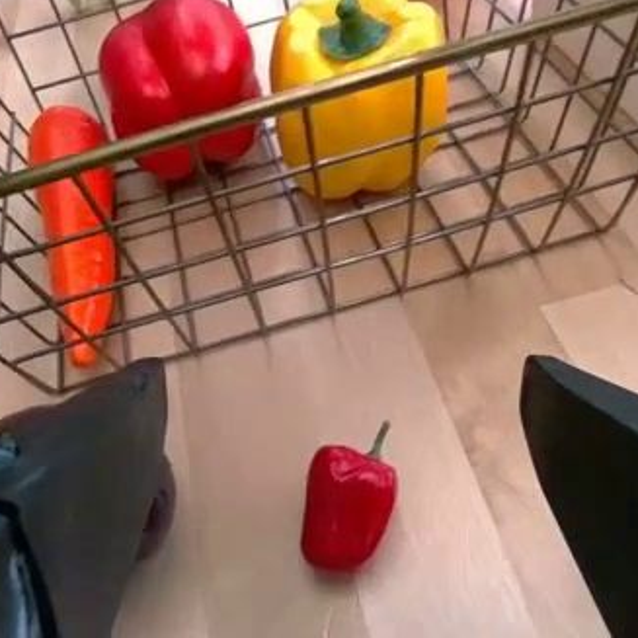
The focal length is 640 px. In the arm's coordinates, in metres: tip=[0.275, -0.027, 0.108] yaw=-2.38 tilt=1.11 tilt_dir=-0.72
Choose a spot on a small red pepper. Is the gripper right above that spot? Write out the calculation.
Small red pepper: pixel (346, 502)
Where the gripper would land: (386, 597)
Gap right in the picture ≈ -0.008 m
Gap up in the picture ≈ 0.020 m
Picture right, in the arm's axes = (cos(yaw), sin(yaw)) = (cos(-2.38), sin(-2.38)) = (-0.724, -0.690)
Picture up, in the arm's axes = (-sin(yaw), cos(yaw)) = (0.690, -0.724)
Move = gap right × picture right + gap up × picture up = -0.008 × (-0.724, -0.690) + 0.020 × (0.690, -0.724) = (0.020, -0.009) m
Goal = tip + move = (0.275, -0.027) + (0.020, -0.009) = (0.295, -0.036) m
Distance to move = √(0.020² + (-0.009)²) = 0.022 m
Lined up (within 0.02 m)? 0.022 ≥ 0.02, so no
